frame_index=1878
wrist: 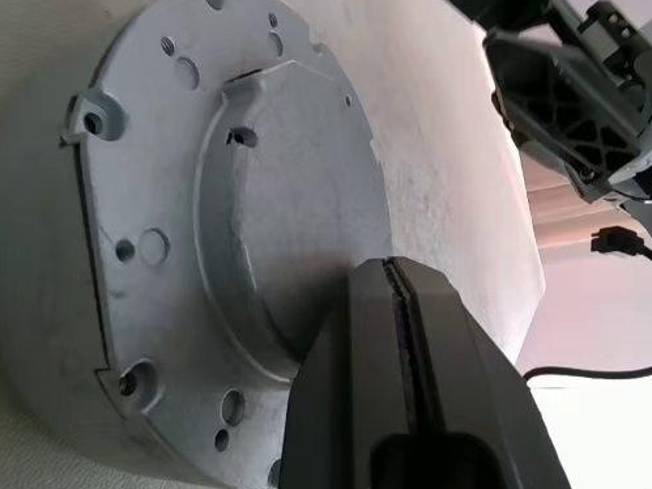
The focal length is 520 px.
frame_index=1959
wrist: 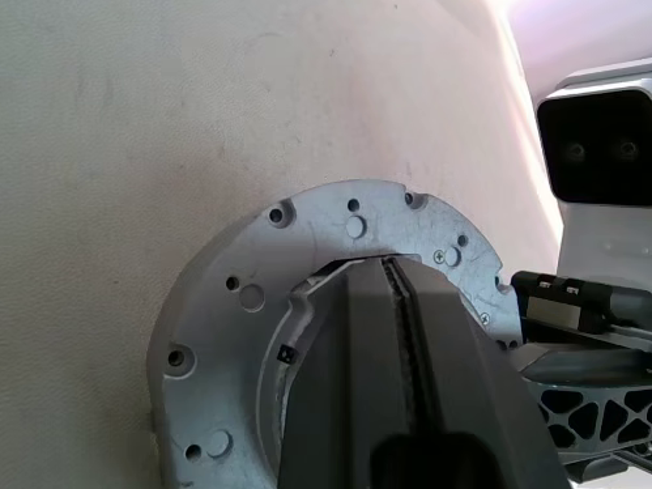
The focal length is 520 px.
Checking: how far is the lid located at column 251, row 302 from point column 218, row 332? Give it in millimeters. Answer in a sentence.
They're about 9 millimeters apart.

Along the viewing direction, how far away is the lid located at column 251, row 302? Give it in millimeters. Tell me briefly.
Maybe 103 millimeters.

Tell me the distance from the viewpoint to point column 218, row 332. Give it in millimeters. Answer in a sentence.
The camera is 99 millimeters from point column 218, row 332.

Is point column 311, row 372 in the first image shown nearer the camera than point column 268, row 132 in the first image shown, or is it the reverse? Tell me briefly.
Closer: point column 311, row 372 in the first image shown

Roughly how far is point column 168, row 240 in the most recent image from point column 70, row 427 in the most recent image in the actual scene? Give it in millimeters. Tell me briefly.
Roughly 49 millimeters.

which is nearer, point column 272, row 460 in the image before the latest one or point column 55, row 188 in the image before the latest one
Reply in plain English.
Should be point column 55, row 188 in the image before the latest one.

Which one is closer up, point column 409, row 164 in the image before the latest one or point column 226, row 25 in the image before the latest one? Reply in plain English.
point column 226, row 25 in the image before the latest one

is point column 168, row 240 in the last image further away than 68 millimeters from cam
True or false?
True

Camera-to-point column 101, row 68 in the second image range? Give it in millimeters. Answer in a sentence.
Its depth is about 124 millimeters.

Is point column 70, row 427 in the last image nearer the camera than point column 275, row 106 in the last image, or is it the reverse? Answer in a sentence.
Point column 70, row 427 in the last image is nearer the lens.

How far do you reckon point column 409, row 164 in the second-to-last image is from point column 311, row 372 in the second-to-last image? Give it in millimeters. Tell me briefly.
About 241 millimeters.

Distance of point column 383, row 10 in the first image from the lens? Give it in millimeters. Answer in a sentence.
Point column 383, row 10 in the first image sits about 307 millimeters away.

